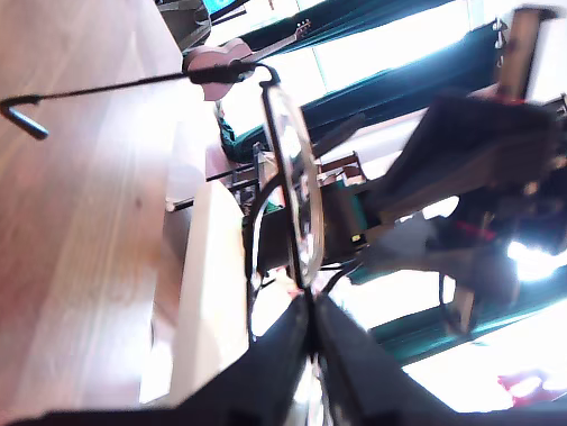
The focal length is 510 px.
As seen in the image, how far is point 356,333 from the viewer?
0.107 meters

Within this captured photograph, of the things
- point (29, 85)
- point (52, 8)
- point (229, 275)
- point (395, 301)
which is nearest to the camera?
point (29, 85)

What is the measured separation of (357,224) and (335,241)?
2.8cm

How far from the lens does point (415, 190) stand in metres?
0.203

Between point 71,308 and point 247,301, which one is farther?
point 247,301

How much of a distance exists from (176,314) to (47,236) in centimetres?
16.1

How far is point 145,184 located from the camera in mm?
390

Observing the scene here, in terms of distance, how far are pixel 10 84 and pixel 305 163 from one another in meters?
0.205

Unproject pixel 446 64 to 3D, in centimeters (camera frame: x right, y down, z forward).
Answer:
(116.0, -105.6, 357.8)

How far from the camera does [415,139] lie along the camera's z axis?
226 mm

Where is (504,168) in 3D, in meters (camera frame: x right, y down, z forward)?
(0.093, -0.019, 0.212)

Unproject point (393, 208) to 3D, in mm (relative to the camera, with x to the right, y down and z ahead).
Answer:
(43, -2, 197)

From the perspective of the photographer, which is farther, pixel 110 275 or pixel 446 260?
pixel 110 275

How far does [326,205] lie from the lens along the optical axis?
1.667 ft

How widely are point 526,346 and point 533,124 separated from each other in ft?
11.296

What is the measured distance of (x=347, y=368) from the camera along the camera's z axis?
0.303 ft

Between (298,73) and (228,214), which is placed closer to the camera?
(228,214)

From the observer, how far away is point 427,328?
3458 mm

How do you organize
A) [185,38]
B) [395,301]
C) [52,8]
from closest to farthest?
1. [52,8]
2. [185,38]
3. [395,301]

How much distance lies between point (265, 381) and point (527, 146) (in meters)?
0.168

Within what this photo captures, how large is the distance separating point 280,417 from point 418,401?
0.079ft

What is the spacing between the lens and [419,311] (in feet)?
11.548

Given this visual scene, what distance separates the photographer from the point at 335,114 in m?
3.777
